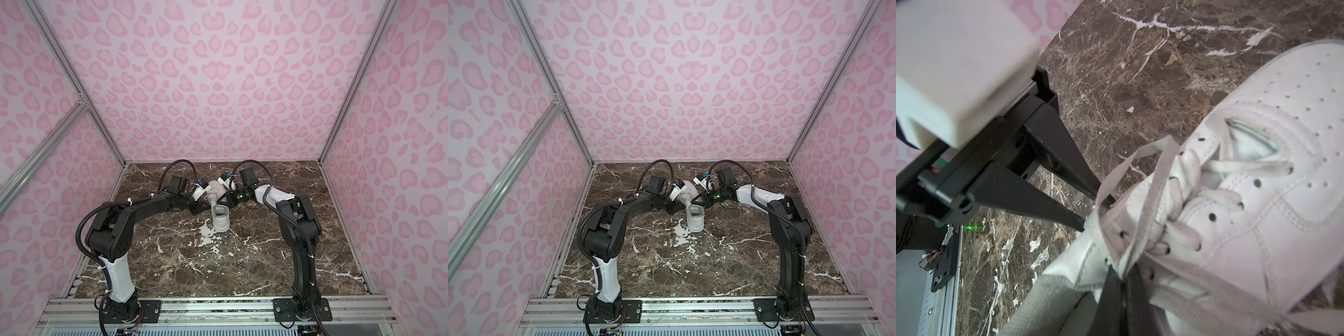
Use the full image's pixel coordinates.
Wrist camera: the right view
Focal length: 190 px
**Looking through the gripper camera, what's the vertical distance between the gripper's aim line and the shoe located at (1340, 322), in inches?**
Down by 1.0 in.

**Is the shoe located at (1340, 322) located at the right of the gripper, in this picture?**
Yes.

